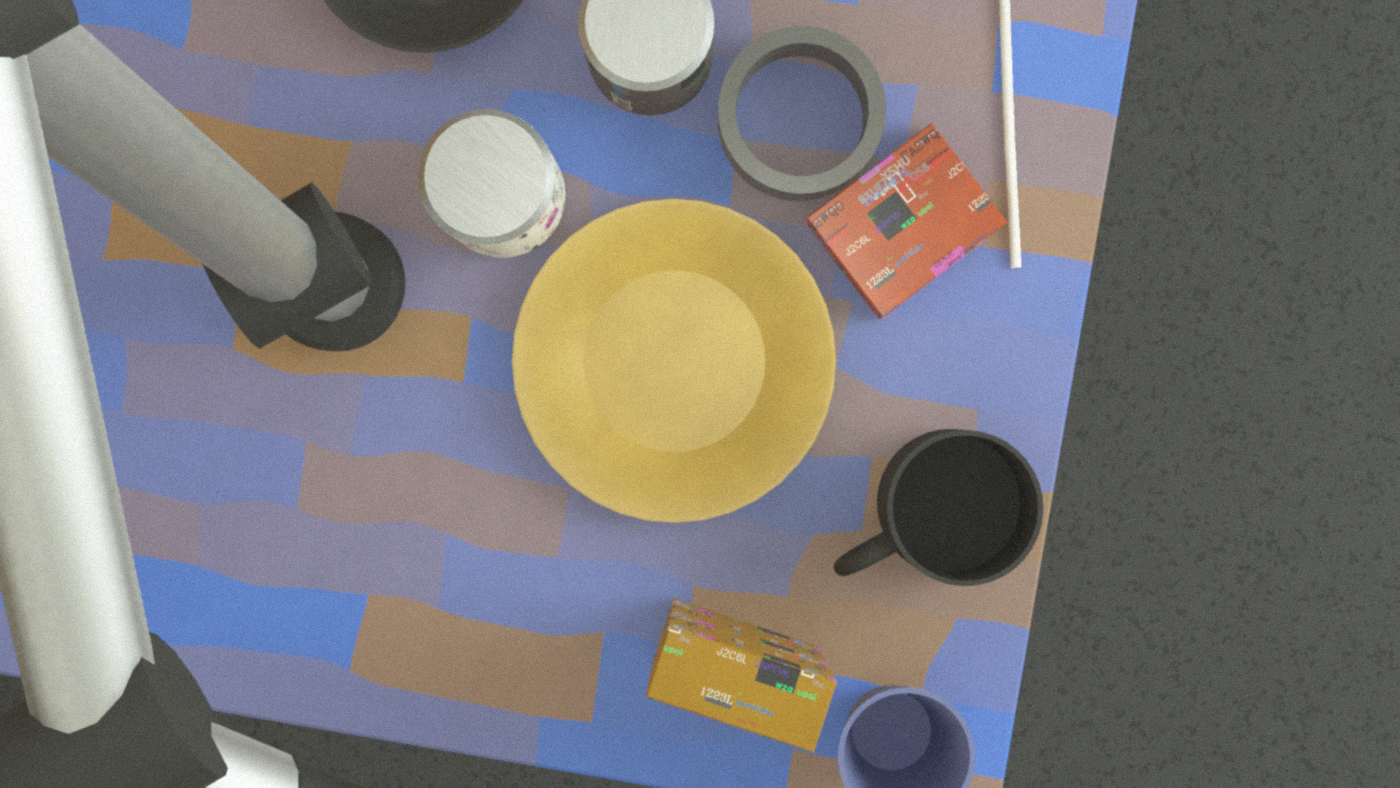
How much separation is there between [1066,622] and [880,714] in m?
0.70

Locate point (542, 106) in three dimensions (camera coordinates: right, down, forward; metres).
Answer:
(-0.093, -0.170, 1.327)

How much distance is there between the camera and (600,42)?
47.90 inches

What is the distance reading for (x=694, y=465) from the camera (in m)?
1.32

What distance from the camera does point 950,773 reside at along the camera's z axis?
4.109ft

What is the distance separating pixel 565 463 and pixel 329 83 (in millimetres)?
265

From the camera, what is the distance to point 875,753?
4.330 feet

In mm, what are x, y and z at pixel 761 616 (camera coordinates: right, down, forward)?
(36, 131, 1324)

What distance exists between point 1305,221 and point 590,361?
0.90 meters

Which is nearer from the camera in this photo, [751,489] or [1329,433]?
[751,489]

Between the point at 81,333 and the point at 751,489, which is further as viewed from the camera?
the point at 751,489

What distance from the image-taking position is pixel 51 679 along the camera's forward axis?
78.9 centimetres

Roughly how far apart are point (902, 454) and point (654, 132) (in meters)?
0.24

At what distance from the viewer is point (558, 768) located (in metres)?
1.32

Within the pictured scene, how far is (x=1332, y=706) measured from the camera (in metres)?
1.98

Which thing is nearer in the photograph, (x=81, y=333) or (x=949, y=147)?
(x=81, y=333)

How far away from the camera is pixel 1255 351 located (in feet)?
6.51
